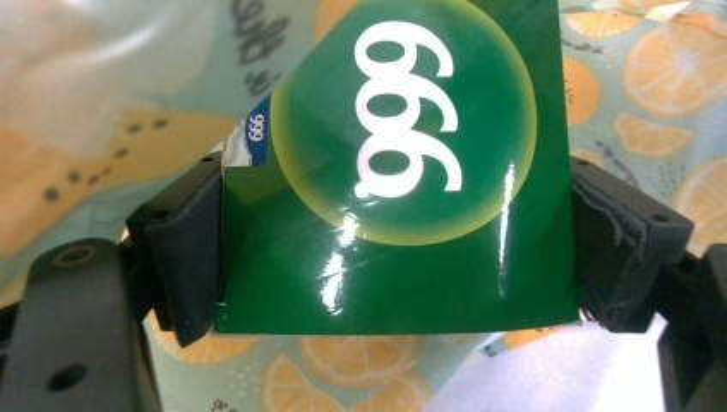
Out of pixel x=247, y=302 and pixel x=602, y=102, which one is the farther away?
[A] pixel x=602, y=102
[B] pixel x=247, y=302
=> A
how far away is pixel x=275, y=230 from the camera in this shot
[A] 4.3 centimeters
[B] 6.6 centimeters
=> B
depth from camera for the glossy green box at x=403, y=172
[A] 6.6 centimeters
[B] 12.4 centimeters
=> A
